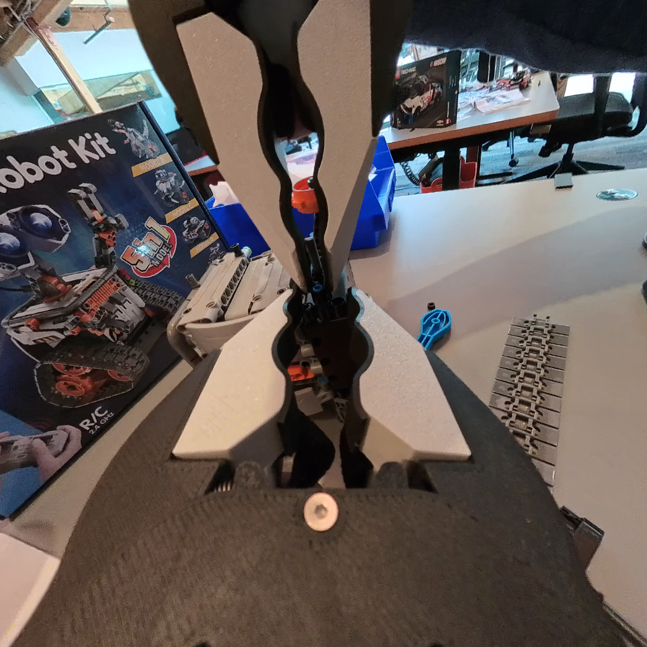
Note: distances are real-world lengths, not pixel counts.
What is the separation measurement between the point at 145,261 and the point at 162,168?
0.10 m

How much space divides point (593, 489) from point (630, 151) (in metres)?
2.98

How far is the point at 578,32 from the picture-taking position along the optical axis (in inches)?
6.12

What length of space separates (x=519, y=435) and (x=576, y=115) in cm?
198.6

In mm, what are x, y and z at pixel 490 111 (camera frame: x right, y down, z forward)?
(776, -985, 1262)

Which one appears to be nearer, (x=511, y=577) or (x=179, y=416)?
(x=511, y=577)

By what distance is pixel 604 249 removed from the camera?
27.1 cm

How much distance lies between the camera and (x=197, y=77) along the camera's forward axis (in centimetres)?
9.3

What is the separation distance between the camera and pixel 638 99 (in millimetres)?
1307

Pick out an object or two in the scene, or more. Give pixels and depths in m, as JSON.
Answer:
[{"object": "kit box", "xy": [87, 280], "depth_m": 0.243}, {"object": "brick model", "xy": [231, 297], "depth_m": 0.170}, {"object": "counter", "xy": [507, 252], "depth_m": 0.309}, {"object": "blue bin", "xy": [374, 210], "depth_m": 0.353}, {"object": "dark box", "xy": [427, 91], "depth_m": 1.268}, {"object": "blue wrench", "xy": [434, 325], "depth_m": 0.244}]

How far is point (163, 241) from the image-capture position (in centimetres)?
28.9

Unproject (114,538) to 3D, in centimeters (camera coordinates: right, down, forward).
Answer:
(-3.8, 3.9, 4.9)

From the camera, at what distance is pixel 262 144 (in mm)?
101

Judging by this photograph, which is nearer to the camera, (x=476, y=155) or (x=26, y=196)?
(x=26, y=196)

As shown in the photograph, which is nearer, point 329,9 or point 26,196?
point 329,9

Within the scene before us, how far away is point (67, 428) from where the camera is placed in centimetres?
24.4

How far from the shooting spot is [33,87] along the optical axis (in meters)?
4.90
